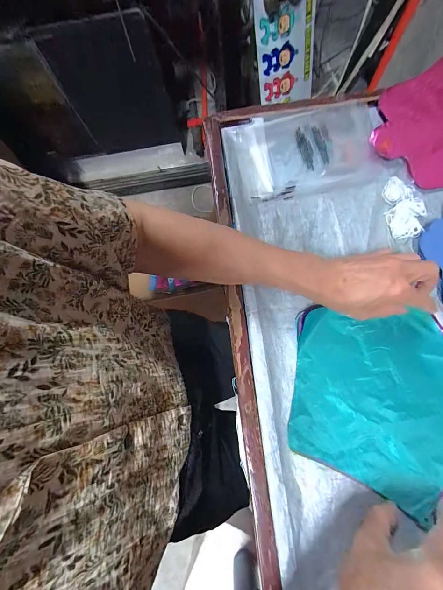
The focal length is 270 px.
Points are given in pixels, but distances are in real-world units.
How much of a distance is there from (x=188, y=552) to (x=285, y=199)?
3.871ft

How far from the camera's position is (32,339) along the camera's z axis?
0.188 m

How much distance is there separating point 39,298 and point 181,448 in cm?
23.3

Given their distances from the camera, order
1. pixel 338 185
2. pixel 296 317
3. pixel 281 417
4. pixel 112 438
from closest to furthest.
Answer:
pixel 112 438, pixel 281 417, pixel 296 317, pixel 338 185

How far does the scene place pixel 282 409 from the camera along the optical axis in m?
0.329

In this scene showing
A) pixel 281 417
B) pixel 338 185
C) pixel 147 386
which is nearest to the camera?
pixel 147 386

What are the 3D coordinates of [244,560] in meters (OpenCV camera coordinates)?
(0.059, 0.691, 0.701)

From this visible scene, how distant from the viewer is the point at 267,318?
357 mm

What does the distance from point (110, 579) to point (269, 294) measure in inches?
12.13

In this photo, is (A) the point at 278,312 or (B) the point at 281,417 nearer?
(B) the point at 281,417

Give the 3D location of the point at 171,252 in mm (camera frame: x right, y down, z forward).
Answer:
(-55, -47, 298)

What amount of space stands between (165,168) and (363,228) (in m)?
0.990

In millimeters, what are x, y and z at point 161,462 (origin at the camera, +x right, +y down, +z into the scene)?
(-64, 180, 289)

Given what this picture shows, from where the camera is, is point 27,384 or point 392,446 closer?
point 27,384

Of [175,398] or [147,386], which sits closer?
[147,386]

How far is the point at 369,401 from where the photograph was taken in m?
0.327

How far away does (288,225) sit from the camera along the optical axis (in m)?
0.395

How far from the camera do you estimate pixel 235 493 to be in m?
0.449

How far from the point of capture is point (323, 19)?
1.232 metres

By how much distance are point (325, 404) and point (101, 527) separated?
0.256m

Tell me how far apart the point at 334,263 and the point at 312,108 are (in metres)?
0.294

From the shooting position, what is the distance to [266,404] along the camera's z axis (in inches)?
12.77

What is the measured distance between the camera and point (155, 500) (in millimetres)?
267
